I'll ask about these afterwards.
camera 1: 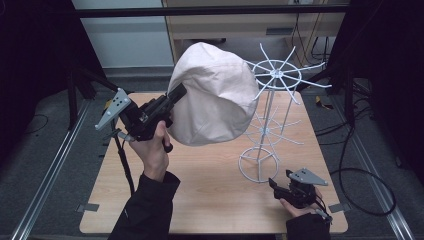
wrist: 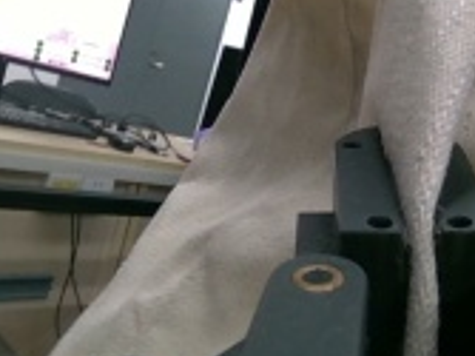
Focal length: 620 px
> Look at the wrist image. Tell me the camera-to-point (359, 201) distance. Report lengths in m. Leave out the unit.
0.09
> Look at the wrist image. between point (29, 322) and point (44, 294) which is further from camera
point (29, 322)
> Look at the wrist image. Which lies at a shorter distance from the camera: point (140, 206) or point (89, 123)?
point (140, 206)
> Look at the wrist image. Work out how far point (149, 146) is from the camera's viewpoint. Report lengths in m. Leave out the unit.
1.87
